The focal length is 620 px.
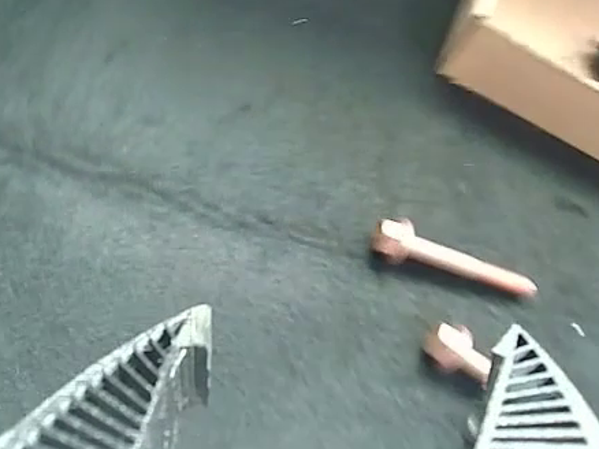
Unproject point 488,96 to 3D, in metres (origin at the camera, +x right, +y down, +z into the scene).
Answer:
(0.098, -0.067, 0.332)

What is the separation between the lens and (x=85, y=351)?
0.701 feet

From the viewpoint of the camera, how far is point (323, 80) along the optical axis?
30.2cm

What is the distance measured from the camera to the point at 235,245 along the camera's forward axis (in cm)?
25.0

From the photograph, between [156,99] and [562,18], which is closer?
[156,99]

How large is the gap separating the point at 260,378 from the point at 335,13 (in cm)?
19.4

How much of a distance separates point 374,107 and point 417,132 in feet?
0.080

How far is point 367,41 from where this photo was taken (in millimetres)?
322

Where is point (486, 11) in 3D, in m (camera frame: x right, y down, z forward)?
(0.090, -0.103, 0.310)

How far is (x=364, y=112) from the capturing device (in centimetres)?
30.1

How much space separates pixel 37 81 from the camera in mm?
252

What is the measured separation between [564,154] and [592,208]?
0.105 feet

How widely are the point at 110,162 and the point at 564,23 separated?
0.923 ft

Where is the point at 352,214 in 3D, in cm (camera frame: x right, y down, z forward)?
(2.3, -0.4, 27.4)

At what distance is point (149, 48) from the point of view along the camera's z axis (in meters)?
0.277

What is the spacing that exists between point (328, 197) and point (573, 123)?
14.1 cm

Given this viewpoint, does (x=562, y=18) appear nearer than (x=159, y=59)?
No

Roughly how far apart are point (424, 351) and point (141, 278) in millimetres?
120

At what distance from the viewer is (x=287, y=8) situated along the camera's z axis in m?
0.314

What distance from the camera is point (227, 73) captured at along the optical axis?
286mm
